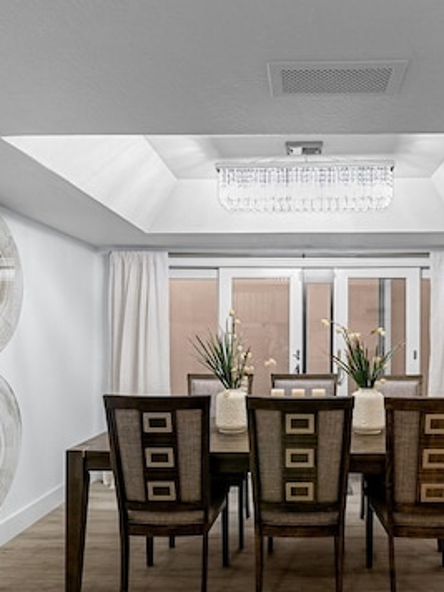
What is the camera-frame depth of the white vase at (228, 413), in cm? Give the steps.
Edge pixels: (230, 389), (230, 434)
True span parallel to the image plane ≈ 25.6 cm
Span in the image = 434 − 389 = 45 px
Focal length ≈ 600 px
Distance from the camera = focal length × true span ÷ span in the image = 600 × 25.6 ÷ 45 = 341.3 cm
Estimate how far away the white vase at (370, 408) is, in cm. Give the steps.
Edge pixels: (368, 388), (368, 434)
True span parallel to the image plane ≈ 26.3 cm
Span in the image = 434 − 388 = 46 px
Distance from the camera = focal length × true span ÷ span in the image = 600 × 26.3 ÷ 46 = 343.0 cm
